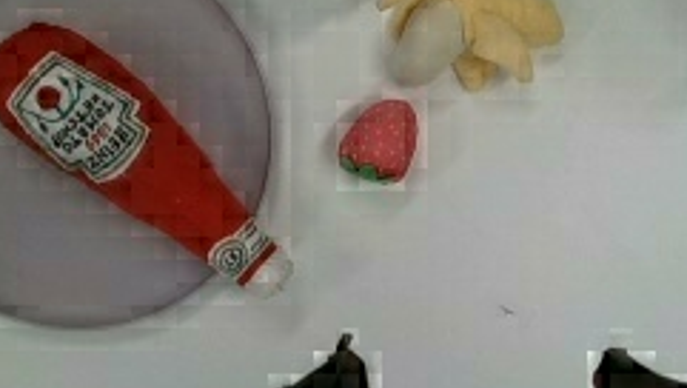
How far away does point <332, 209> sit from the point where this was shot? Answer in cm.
57.2 cm
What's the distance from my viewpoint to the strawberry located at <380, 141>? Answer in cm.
54.9 cm
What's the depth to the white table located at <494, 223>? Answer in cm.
57.4 cm
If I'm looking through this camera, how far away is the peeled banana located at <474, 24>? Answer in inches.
21.9 in
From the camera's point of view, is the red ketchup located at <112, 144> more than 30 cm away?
yep
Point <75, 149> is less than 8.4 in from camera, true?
nope
